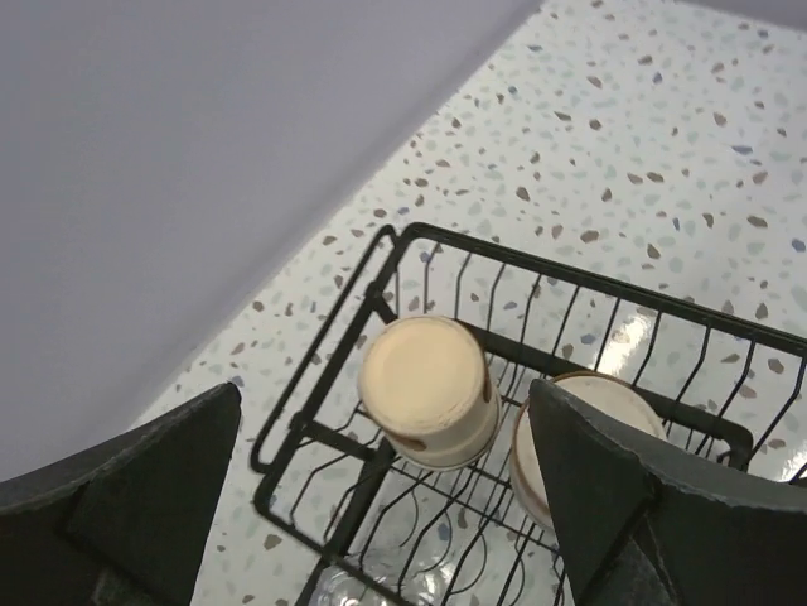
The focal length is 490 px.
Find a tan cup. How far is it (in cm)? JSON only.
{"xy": [426, 390], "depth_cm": 24.1}
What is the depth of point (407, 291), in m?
0.603
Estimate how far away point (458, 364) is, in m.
0.245
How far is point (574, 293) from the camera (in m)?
0.550
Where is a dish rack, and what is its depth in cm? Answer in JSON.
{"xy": [545, 318], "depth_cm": 54.5}
